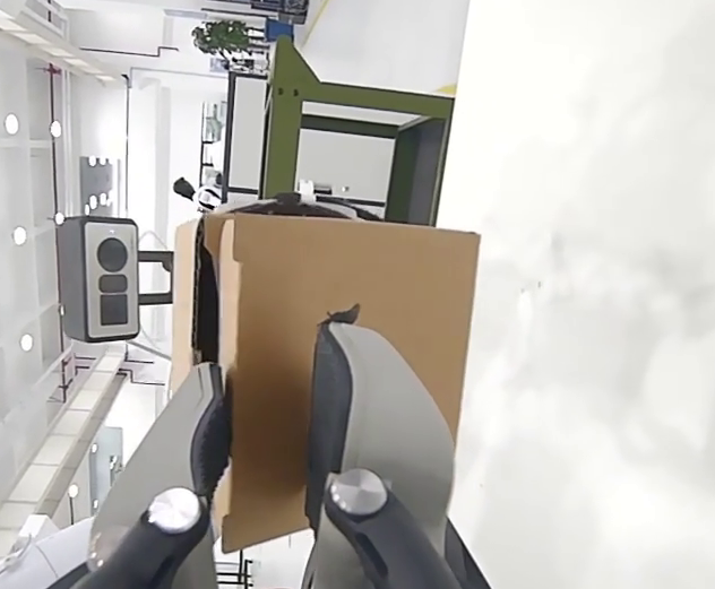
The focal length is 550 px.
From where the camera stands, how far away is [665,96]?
0.306 metres

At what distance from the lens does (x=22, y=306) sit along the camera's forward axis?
529.4 centimetres

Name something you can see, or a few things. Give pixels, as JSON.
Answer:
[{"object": "carton", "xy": [363, 315]}]

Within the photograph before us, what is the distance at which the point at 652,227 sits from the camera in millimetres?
307

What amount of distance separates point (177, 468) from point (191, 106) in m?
5.812

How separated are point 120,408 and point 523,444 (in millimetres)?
5949

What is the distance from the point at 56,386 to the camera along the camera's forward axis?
5.808 m

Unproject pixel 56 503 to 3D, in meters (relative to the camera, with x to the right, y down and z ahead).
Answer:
(-2.958, 2.021, 4.788)

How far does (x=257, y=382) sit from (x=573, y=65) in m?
0.358

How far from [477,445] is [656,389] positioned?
0.689 feet

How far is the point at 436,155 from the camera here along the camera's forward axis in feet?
3.518

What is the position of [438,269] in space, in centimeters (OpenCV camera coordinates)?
(2.0, -0.7, 13.9)

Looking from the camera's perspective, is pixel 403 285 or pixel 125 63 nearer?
pixel 403 285

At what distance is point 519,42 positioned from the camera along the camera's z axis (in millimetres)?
453

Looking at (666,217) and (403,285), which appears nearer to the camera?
(403,285)

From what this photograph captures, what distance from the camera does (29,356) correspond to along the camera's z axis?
5.422m

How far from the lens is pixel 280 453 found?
0.404ft

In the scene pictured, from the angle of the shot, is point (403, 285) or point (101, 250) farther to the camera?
point (101, 250)
